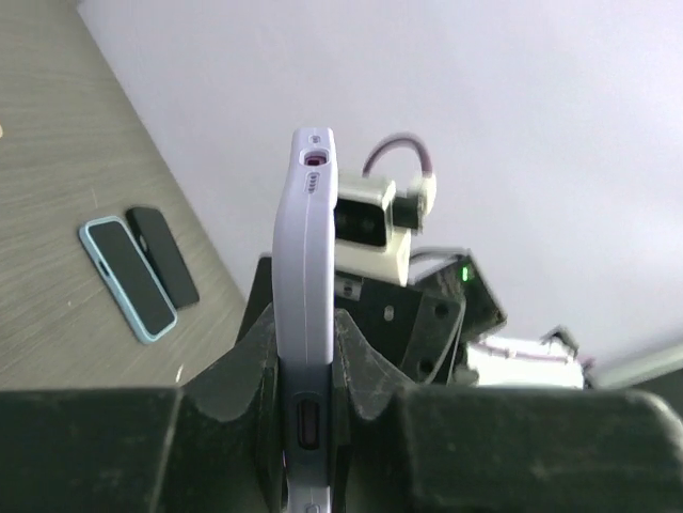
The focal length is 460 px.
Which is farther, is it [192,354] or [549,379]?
[192,354]

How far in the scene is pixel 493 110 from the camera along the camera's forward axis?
75.8 cm

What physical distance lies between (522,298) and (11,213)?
2.539ft

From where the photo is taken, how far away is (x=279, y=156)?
787 mm

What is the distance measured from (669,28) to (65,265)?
0.89 metres

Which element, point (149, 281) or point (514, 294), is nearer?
point (149, 281)

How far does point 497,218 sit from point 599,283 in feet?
0.71

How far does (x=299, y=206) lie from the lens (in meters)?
0.10

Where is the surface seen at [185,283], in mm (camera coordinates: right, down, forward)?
(-220, 38, 632)

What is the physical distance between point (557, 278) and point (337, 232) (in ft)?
2.16

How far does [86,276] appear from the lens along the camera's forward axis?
1.560 ft

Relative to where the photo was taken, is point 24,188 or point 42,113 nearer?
point 24,188

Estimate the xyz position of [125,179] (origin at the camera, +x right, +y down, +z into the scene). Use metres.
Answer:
(-0.306, -0.109, 0.631)

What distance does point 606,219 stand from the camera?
798mm

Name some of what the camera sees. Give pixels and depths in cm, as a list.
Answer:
- lilac-cased phone (300, 246): 9.3 cm

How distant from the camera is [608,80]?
74.0cm

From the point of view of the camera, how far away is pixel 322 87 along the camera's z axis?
75.5 centimetres

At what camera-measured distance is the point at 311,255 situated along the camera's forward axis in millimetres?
93
